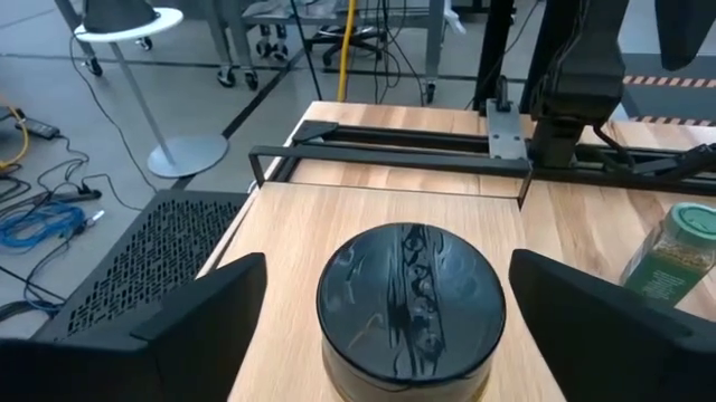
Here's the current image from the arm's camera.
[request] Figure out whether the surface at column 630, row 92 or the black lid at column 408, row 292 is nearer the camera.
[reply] The nearer one is the black lid at column 408, row 292.
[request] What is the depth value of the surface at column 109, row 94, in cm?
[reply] Maybe 247.3 cm.
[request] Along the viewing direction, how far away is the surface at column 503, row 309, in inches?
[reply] It's roughly 3.2 in from the lens.
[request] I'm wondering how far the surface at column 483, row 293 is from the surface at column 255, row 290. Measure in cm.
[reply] I get 5.8 cm.
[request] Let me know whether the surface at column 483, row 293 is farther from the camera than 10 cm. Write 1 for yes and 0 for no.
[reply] 0
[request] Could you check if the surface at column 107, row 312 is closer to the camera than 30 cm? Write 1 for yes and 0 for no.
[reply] 0
